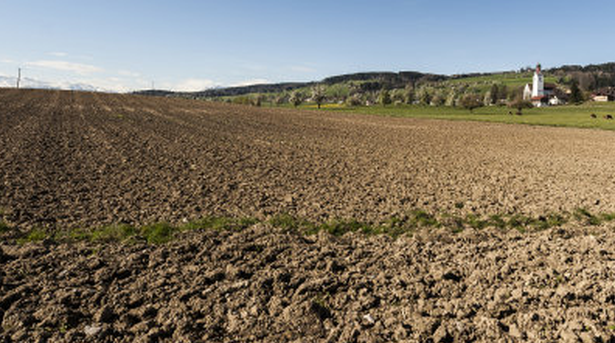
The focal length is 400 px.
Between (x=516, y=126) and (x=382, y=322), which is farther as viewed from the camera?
(x=516, y=126)

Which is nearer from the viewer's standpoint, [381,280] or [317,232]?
[381,280]

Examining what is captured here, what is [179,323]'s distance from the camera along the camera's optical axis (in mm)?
6337

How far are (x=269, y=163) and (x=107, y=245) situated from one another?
12721mm

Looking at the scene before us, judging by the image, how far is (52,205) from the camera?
12.7 m

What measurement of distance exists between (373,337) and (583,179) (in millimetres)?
18485

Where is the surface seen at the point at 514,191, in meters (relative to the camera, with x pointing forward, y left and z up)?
(16.08, -8.61, -0.84)

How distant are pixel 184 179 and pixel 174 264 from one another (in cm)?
895

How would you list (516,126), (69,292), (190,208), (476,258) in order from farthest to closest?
(516,126), (190,208), (476,258), (69,292)

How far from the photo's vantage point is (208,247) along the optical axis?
375 inches

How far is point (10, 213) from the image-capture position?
11.7 metres

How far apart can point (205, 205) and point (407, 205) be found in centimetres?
680

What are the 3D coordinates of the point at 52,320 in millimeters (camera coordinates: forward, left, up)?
(6453, 3938, -2319)

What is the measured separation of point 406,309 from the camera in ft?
21.8

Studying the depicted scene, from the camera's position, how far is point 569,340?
5.48m

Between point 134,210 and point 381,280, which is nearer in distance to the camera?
point 381,280

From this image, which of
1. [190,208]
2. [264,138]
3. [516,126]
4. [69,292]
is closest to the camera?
[69,292]

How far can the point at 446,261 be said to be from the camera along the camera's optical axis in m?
8.66

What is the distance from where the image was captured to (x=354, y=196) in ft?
49.0

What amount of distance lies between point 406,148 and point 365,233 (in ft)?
70.3

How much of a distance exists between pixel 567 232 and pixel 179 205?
11696 mm

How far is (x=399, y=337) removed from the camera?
593 cm

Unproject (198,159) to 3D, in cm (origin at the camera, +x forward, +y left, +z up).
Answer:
(2239, 592, 66)
